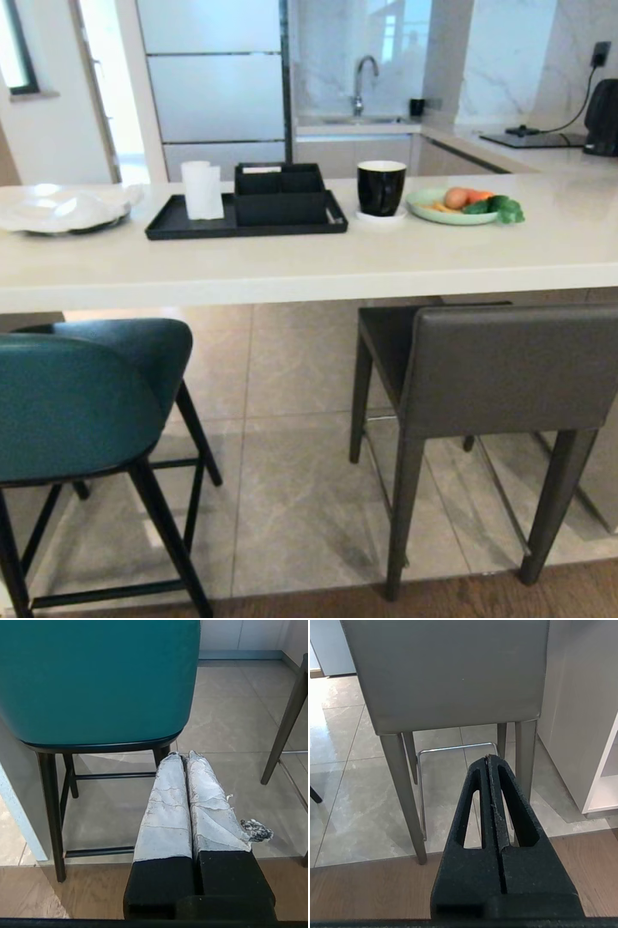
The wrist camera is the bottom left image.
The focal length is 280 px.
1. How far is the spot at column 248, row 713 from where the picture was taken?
1667 mm.
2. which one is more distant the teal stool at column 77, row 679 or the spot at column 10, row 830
The spot at column 10, row 830.
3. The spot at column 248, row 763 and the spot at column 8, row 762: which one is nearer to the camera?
The spot at column 8, row 762.
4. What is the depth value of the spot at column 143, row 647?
398 mm.
